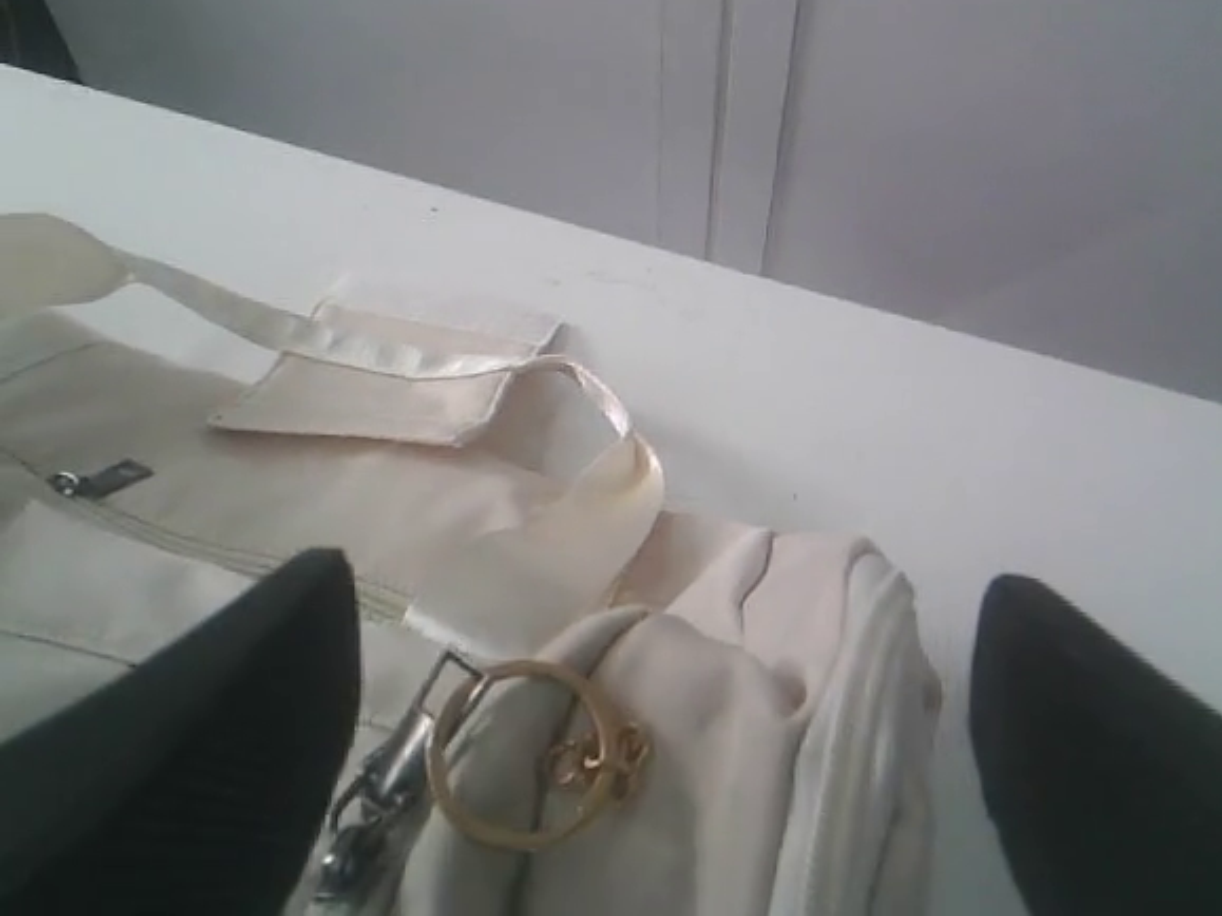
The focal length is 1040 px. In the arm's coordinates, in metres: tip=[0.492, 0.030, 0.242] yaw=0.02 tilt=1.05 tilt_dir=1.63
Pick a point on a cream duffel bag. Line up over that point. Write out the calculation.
Cream duffel bag: at (714, 689)
Going straight down, the gripper lands at: (683, 817)
Error right in the picture ≈ 0.005 m
Error up in the picture ≈ 0.019 m
Picture right, in the arm's axes = (cos(yaw), sin(yaw)) = (cos(0.02), sin(0.02)) = (1.000, 0.020)
Picture up, in the arm's axes = (-sin(yaw), cos(yaw)) = (-0.020, 1.000)
Move = error right · picture right + error up · picture up = 0.005 · (1.000, 0.020) + 0.019 · (-0.020, 1.000) = (0.005, 0.019) m
Goal = tip + move = (0.492, 0.030) + (0.005, 0.019) = (0.497, 0.049) m
Distance to move = √(0.005² + 0.019²) = 0.01965 m
Lined up already (within 0.02 m)? 0.01965 < 0.02, so yes
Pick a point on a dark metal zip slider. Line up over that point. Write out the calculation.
Dark metal zip slider: at (129, 471)
Going straight down, the gripper lands at: (683, 817)
Error right in the picture ≈ -0.196 m
Error up in the picture ≈ 0.154 m
Picture right, in the arm's axes = (cos(yaw), sin(yaw)) = (cos(0.02), sin(0.02)) = (1.000, 0.020)
Picture up, in the arm's axes = (-sin(yaw), cos(yaw)) = (-0.020, 1.000)
Move = error right · picture right + error up · picture up = -0.196 · (1.000, 0.020) + 0.154 · (-0.020, 1.000) = (-0.199, 0.150) m
Goal = tip + move = (0.492, 0.030) + (-0.199, 0.150) = (0.293, 0.180) m
Distance to move = √((-0.199)² + 0.150²) = 0.249 m
Lined up already (within 0.02 m)? 0.249 ≥ 0.02, so no
